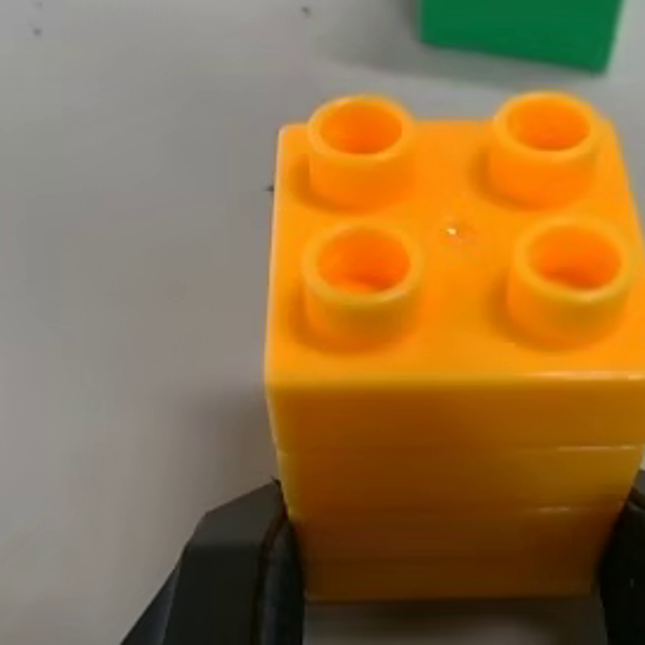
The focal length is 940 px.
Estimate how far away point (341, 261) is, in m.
0.079
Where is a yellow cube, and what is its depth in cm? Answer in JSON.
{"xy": [464, 341], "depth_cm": 7.6}
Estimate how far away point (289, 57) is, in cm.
14.5
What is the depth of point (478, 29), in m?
0.140
